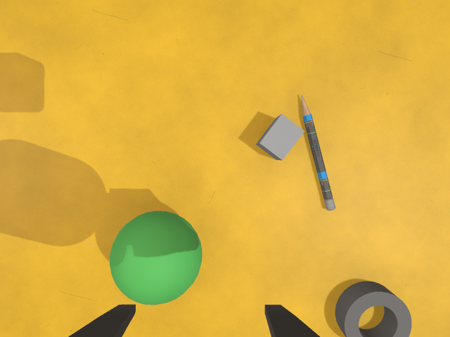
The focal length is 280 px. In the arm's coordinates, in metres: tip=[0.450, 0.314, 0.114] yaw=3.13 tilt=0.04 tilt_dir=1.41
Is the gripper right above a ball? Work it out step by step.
Ball: at (155, 258)
Going straight down, the gripper lands at: (210, 240)
Gap right in the picture ≈ -0.032 m
Gap up in the picture ≈ 0.008 m (measured in the arm's xy plane; from this camera angle, the point appears below the landing spot)
Picture right, in the arm's axes = (cos(yaw), sin(yaw)) = (cos(3.13), sin(3.13)) = (-1.000, 0.012)
Picture up, in the arm's axes = (-sin(yaw), cos(yaw)) = (-0.012, -1.000)
Move = gap right × picture right + gap up × picture up = -0.032 × (-1.000, 0.012) + 0.008 × (-0.012, -1.000) = (0.032, -0.008) m
Target = tip + move = (0.450, 0.314) + (0.032, -0.008) = (0.482, 0.306) m
Distance to move = √(0.032² + (-0.008)²) = 0.033 m
Lined up (within 0.02 m)? 0.033 ≥ 0.02, so no
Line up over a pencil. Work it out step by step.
Pencil: at (317, 156)
Going straight down, the gripper lands at: (210, 240)
Gap right in the picture ≈ 0.089 m
Gap up in the picture ≈ 0.073 m
Picture right, in the arm's axes = (cos(yaw), sin(yaw)) = (cos(3.13), sin(3.13)) = (-1.000, 0.012)
Picture up, in the arm's axes = (-sin(yaw), cos(yaw)) = (-0.012, -1.000)
Move = gap right × picture right + gap up × picture up = 0.089 × (-1.000, 0.012) + 0.073 × (-0.012, -1.000) = (-0.090, -0.072) m
Target = tip + move = (0.450, 0.314) + (-0.090, -0.072) = (0.360, 0.242) m
Distance to move = √((-0.090)² + (-0.072)²) = 0.115 m
Lined up already (within 0.02 m)? 0.115 ≥ 0.02, so no
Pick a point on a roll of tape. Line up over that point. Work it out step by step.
Roll of tape: at (368, 298)
Going straight down, the gripper lands at: (210, 240)
Gap right in the picture ≈ 0.130 m
Gap up in the picture ≈ -0.041 m
Picture right, in the arm's axes = (cos(yaw), sin(yaw)) = (cos(3.13), sin(3.13)) = (-1.000, 0.012)
Picture up, in the arm's axes = (-sin(yaw), cos(yaw)) = (-0.012, -1.000)
Move = gap right × picture right + gap up × picture up = 0.130 × (-1.000, 0.012) + (-0.041) × (-0.012, -1.000) = (-0.130, 0.043) m
Target = tip + move = (0.450, 0.314) + (-0.130, 0.043) = (0.320, 0.357) m
Distance to move = √((-0.130)² + 0.043²) = 0.137 m
Lined up already (within 0.02 m)? 0.137 ≥ 0.02, so no
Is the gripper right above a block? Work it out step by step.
Block: at (280, 137)
Going straight down, the gripper lands at: (210, 240)
Gap right in the picture ≈ 0.054 m
Gap up in the picture ≈ 0.088 m
Picture right, in the arm's axes = (cos(yaw), sin(yaw)) = (cos(3.13), sin(3.13)) = (-1.000, 0.012)
Picture up, in the arm's axes = (-sin(yaw), cos(yaw)) = (-0.012, -1.000)
Move = gap right × picture right + gap up × picture up = 0.054 × (-1.000, 0.012) + 0.088 × (-0.012, -1.000) = (-0.055, -0.087) m
Target = tip + move = (0.450, 0.314) + (-0.055, -0.087) = (0.395, 0.227) m
Distance to move = √((-0.055)² + (-0.087)²) = 0.103 m
Lined up (within 0.02 m)? 0.103 ≥ 0.02, so no
